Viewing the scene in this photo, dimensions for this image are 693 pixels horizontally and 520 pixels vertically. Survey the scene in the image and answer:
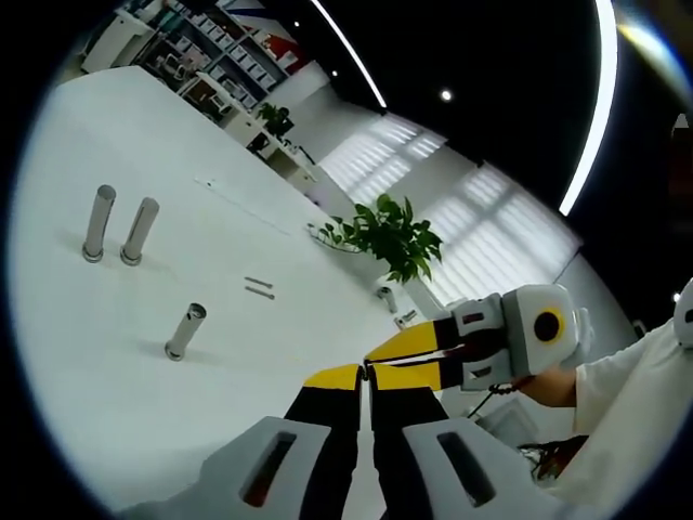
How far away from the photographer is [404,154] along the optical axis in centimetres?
330.6

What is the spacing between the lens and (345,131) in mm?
4183

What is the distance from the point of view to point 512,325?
0.16 m

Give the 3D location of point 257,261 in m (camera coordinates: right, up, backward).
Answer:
(-0.176, 0.004, -0.354)

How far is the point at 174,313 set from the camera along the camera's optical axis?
0.508 ft

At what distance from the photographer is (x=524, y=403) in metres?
1.44

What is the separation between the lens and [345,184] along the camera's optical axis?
3.57 m

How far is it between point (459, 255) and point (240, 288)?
2493mm

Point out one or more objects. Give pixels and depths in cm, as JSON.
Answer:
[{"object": "single pin", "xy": [183, 330], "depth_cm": 12.2}]

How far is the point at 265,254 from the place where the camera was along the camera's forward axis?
15.68 inches

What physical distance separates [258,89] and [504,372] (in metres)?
5.45

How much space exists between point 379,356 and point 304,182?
3354mm

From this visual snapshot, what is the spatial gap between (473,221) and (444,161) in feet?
3.56

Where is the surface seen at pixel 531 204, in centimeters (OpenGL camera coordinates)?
(210.6, 74.7, -221.7)

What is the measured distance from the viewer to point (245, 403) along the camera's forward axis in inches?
6.17

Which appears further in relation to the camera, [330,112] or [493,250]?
[330,112]

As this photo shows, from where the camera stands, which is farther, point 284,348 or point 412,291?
point 412,291

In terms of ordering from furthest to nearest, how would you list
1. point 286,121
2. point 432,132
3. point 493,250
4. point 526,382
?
point 432,132 → point 286,121 → point 493,250 → point 526,382
